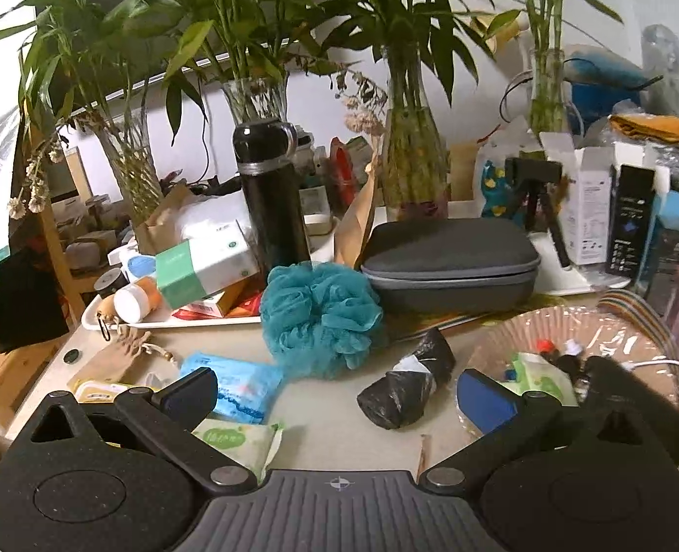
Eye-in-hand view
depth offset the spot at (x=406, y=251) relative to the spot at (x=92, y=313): -11 cm.
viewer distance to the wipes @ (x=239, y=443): 29 cm.
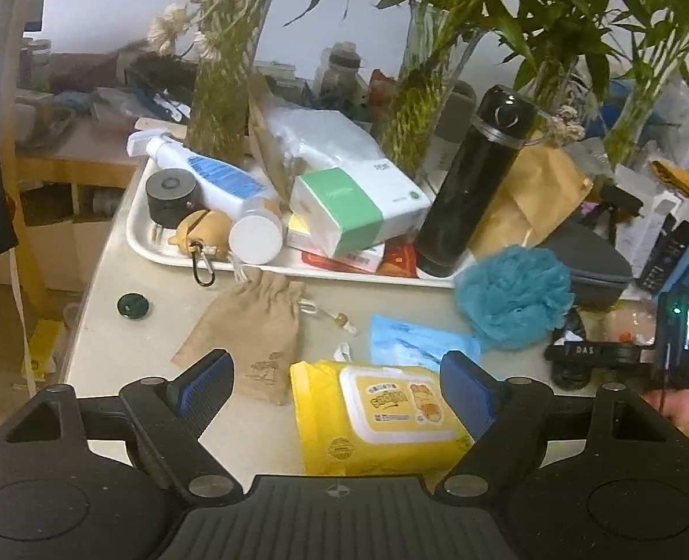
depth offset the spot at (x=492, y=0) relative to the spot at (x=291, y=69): -47 cm.
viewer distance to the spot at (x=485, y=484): 6 cm.
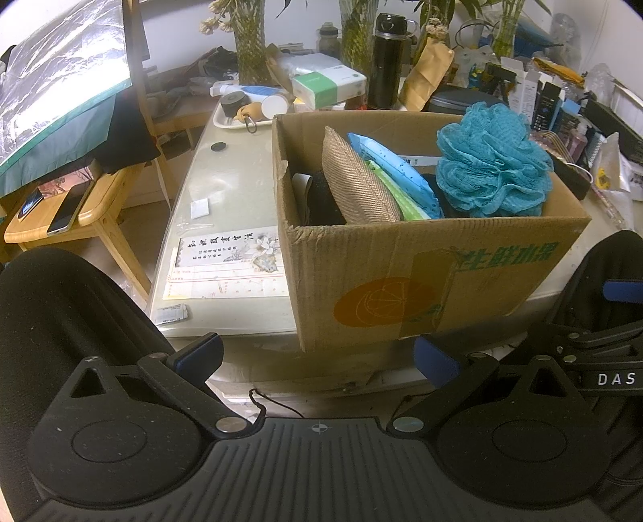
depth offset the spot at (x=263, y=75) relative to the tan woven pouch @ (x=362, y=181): 42 cm.
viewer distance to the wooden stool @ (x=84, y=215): 45 cm.
